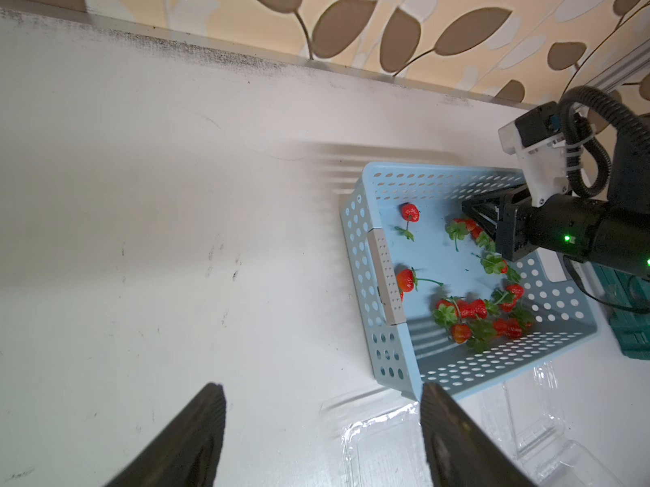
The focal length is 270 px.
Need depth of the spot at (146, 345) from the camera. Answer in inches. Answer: 9.0 in
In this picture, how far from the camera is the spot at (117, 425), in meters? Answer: 0.208 m
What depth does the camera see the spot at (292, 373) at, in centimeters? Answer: 26.5 cm
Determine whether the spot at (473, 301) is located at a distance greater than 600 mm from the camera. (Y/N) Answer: N
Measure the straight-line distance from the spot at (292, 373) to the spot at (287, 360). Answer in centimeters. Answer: 1.3 cm
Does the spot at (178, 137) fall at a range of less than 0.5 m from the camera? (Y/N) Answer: Y
